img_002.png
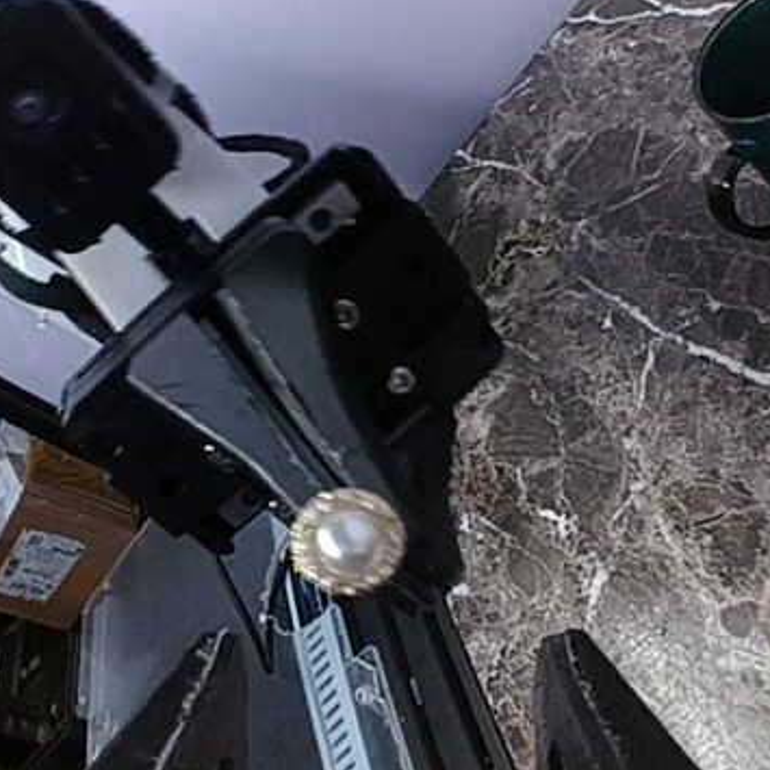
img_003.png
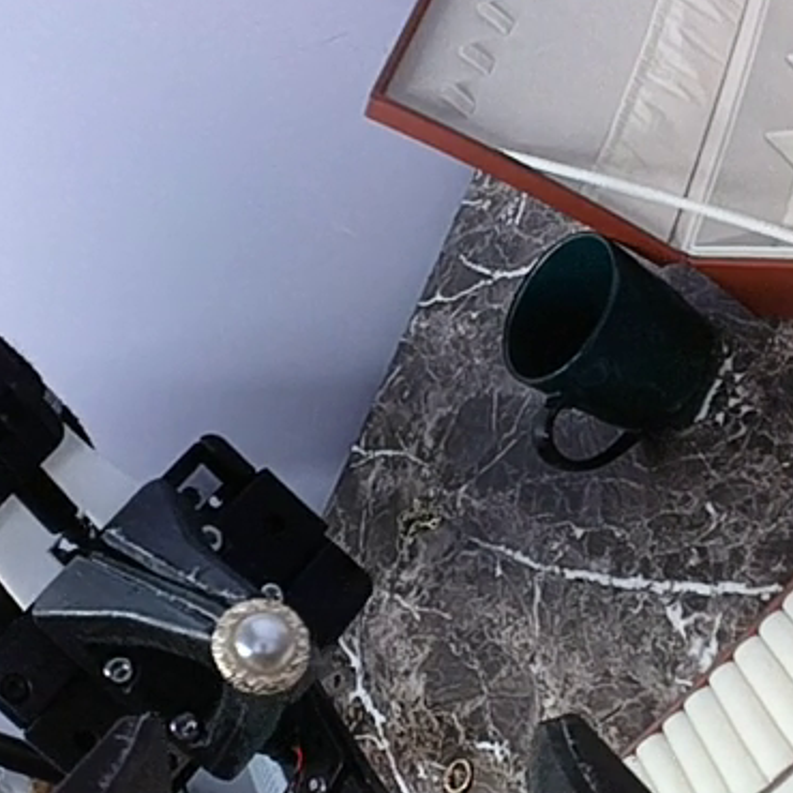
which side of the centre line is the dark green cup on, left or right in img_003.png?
right
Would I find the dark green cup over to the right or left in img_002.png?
right
